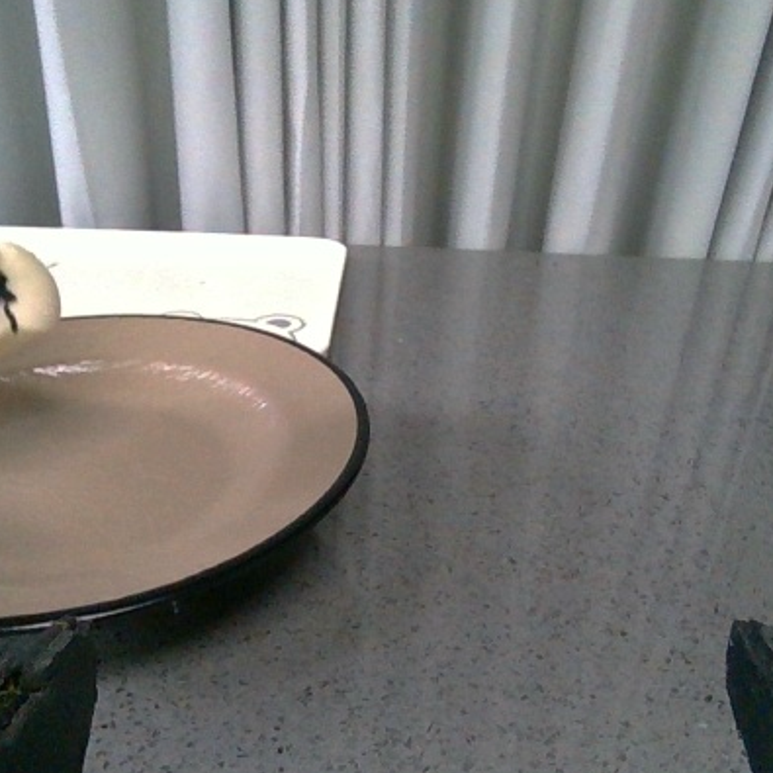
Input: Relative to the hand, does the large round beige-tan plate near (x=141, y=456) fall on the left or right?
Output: left
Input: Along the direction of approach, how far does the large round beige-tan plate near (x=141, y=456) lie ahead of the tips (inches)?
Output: 8.1
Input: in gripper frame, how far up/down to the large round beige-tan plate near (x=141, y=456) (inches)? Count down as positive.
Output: 3.5
